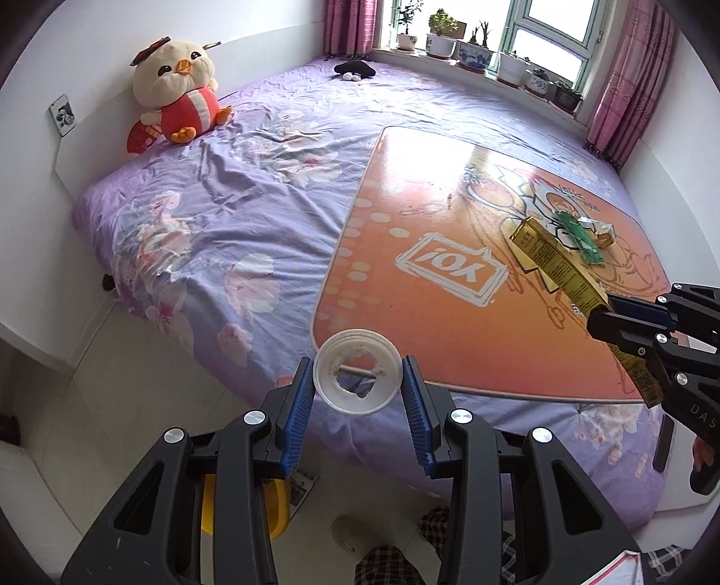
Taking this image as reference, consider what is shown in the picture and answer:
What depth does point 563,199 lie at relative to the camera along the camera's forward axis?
0.317 metres

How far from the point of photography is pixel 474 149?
36.0 cm

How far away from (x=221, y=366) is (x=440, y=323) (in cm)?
41.0

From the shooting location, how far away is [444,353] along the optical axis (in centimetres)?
17.9

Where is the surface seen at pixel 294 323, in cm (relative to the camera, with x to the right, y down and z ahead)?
(-10.8, 4.5, 44.6)

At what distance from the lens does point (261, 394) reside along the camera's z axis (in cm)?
41.6

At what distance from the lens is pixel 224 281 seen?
47.3 centimetres

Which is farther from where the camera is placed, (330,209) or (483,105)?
(483,105)

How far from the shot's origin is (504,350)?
18.2 centimetres

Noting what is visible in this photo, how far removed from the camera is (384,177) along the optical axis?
0.286 m

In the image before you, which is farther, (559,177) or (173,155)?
(173,155)

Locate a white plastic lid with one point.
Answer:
(357,377)

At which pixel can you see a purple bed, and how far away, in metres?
(216, 216), 0.571 metres

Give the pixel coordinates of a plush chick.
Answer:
[177,90]

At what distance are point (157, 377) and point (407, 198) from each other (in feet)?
3.564

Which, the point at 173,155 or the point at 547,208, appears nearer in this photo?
the point at 547,208

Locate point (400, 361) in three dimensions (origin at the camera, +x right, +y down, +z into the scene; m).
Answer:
(0.019, 0.029, 0.123)

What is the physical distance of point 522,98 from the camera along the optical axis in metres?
1.166

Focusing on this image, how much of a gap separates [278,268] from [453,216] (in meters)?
0.348

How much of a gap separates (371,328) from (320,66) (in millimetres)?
1837
